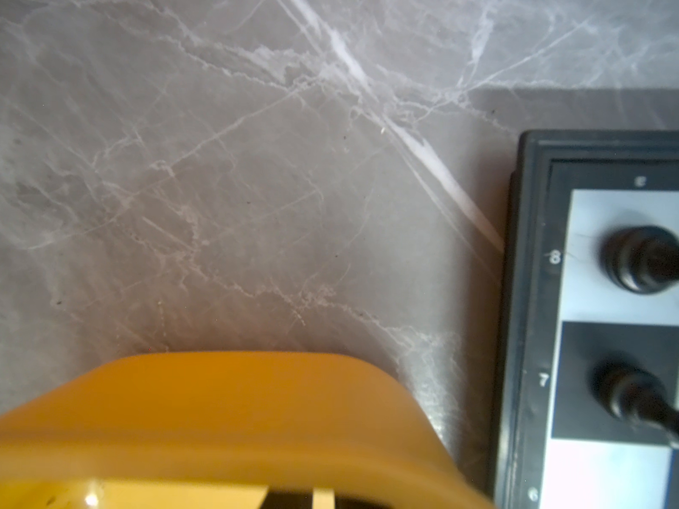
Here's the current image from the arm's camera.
Operator: What is the distance between the camera and the point at (187, 57)? Answer in a sentence.
Robot: The z-distance from the camera to the point at (187, 57) is 0.100 meters.
Operator: Who's farther from the camera here, the point at (504, 432) or the point at (3, 385)? Answer in a sentence.
Robot: Between the point at (504, 432) and the point at (3, 385), the more distant from the lens is the point at (3, 385).
Operator: What is the distance between the point at (187, 57) and the point at (504, 432), measured point to point? Answer in a sentence.
Robot: The vector from the point at (187, 57) to the point at (504, 432) has a length of 0.159 meters.
